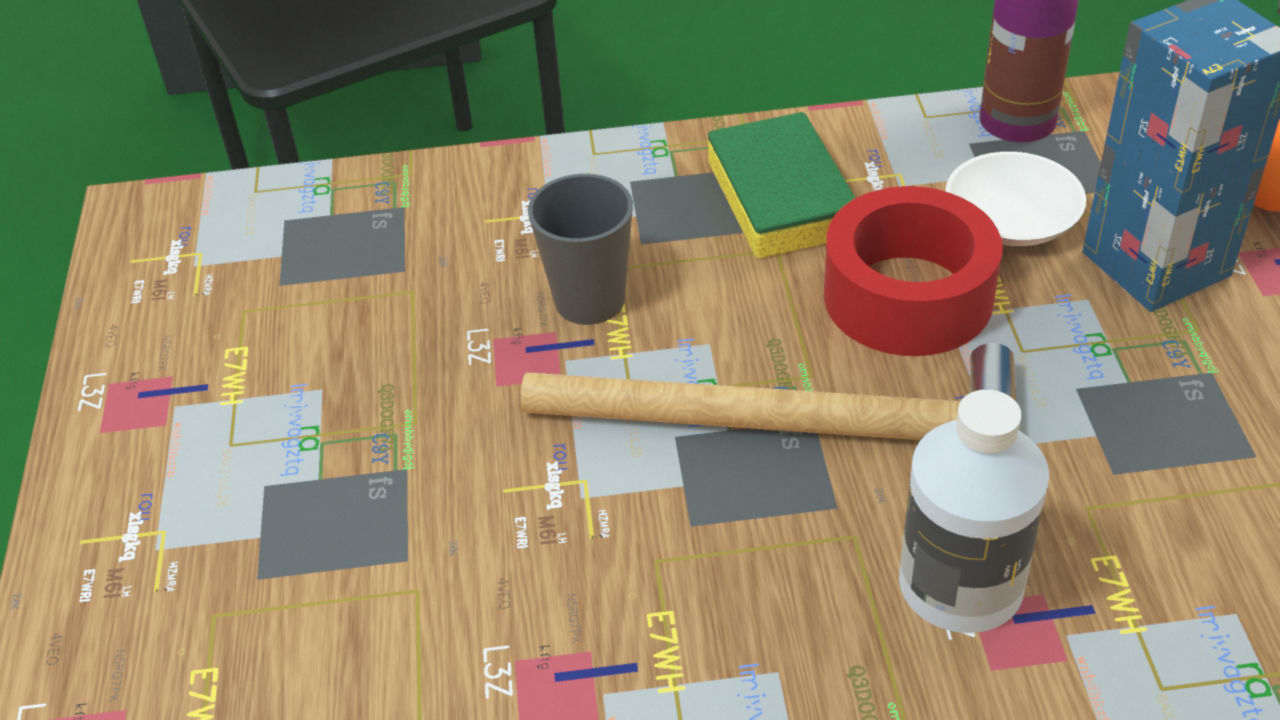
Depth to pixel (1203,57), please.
Roughly 86.5 cm.
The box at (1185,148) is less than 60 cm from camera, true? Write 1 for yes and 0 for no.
0
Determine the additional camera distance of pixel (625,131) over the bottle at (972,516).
39.1 cm more distance.
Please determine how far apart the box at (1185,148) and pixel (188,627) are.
I get 63.1 cm.
